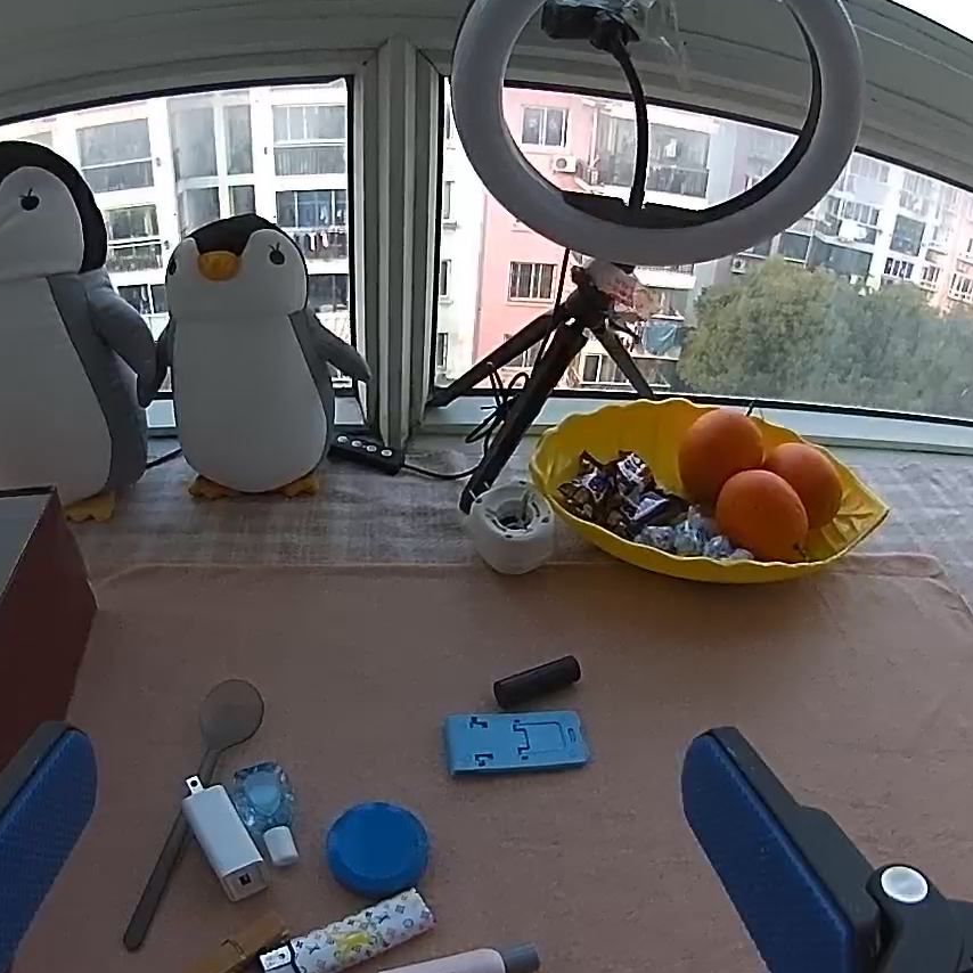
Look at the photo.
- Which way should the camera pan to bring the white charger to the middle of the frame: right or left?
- Left
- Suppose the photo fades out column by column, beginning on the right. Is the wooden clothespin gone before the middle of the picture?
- No
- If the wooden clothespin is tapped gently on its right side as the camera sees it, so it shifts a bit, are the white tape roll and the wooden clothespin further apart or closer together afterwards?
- Further apart
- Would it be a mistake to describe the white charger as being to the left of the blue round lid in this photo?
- No
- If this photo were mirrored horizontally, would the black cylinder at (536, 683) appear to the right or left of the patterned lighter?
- Left
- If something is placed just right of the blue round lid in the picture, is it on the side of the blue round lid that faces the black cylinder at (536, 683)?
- Yes
